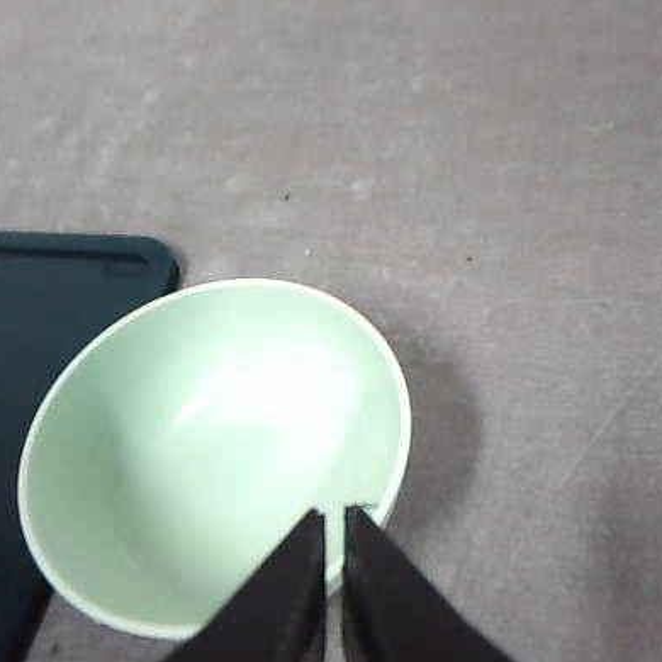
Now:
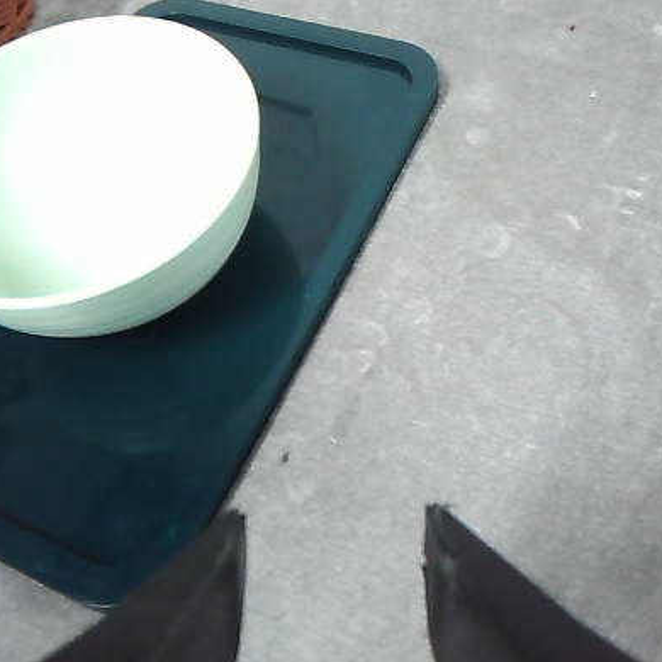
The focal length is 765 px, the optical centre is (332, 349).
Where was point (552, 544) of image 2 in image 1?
out of view
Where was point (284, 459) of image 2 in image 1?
[54, 650]
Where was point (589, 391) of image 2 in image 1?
hidden
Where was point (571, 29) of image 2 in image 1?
[286, 198]
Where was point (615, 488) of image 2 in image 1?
hidden
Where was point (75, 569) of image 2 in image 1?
out of view
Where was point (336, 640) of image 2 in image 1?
out of view
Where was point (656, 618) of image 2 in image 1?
out of view
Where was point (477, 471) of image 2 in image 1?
hidden
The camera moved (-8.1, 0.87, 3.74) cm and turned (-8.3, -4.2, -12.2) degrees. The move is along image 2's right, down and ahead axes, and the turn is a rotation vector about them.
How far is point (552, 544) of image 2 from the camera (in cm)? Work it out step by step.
Same point in image 1: out of view, so can't triangulate
Depth by eye ~ 24.2 cm
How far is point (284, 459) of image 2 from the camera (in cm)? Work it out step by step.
Same point in image 1: (54, 650)
Lens distortion: small
With the camera's turn undone = (54, 650) rotated by (8.3, 4.2, 12.2) degrees = (83, 469)
Disparity in x = 83 - 284 = -201 px
Pixels from centre = 83 - 332 = -249 px
Depth = (focal length * move right - pixels from centre * move ahead) / disparity = (765 * (-8.1) - (-249) * 3.74) / (-201) = (-6196.5 - (-931.26)) / (-201) = -5265.24 / (-201) = 26.2 cm
